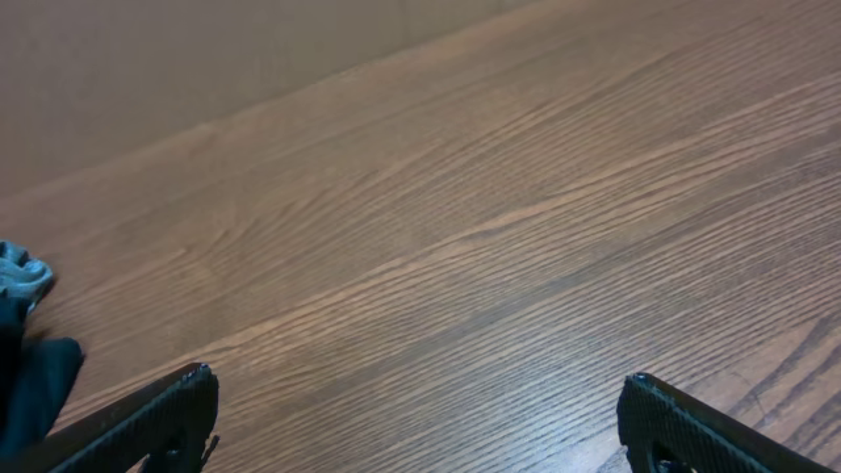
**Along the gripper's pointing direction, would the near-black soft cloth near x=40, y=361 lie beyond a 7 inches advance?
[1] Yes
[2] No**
[2] No

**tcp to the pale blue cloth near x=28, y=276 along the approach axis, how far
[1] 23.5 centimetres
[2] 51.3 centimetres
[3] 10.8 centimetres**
[1] 23.5 centimetres

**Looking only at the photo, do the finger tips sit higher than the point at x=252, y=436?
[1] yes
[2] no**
[1] yes

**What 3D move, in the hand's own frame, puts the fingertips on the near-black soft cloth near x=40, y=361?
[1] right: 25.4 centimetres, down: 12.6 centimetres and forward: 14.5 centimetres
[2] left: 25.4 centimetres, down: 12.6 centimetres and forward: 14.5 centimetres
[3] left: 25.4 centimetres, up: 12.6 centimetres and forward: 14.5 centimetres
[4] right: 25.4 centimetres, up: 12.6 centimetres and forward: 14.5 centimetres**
[2] left: 25.4 centimetres, down: 12.6 centimetres and forward: 14.5 centimetres

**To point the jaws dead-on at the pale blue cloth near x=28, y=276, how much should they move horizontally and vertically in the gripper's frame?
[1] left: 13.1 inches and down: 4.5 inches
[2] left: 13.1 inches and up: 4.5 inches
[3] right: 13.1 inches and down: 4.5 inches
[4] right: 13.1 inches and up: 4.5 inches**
[1] left: 13.1 inches and down: 4.5 inches

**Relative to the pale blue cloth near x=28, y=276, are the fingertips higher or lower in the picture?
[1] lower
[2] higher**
[1] lower

